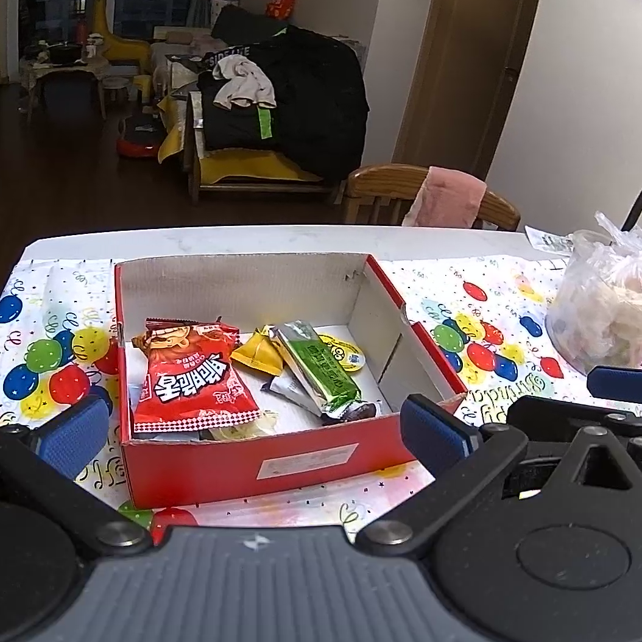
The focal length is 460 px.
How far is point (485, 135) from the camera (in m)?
2.535
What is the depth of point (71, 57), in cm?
289.0
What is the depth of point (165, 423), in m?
0.355
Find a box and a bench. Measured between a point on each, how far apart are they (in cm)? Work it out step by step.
Box: pixel (261, 466), depth ≈ 33.0 cm
Bench: pixel (474, 311), depth ≈ 62.9 cm
Gap in the image plane ≈ 34.0 cm
Depth gap = 62.9 − 33.0 = 29.9 cm
Straight-line distance = √(gap in the image plane² + depth gap²) = √(34.0² + 29.9²) = 45.3 cm
